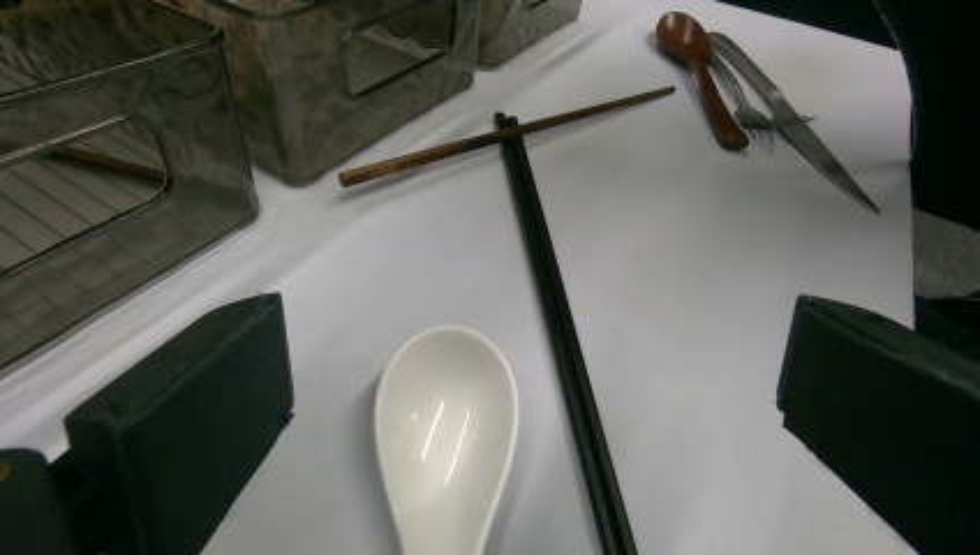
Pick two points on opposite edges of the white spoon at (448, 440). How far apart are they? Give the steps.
Actual size ≈ 4.0 cm
Endpoints: (375, 440), (514, 440)
Size in pixels = 514 - 375 = 139 px
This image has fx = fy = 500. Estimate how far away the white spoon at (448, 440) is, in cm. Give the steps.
Depth = focal length × actual size / size in pixels = 500 × 4.0 / 139 = 14.4 cm
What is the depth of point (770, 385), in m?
0.187
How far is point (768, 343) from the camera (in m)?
0.201
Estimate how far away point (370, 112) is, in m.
0.246
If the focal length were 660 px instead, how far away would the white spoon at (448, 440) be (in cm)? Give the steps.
Depth = focal length × actual size / size in pixels = 660 × 4.0 / 139 = 19.0 cm
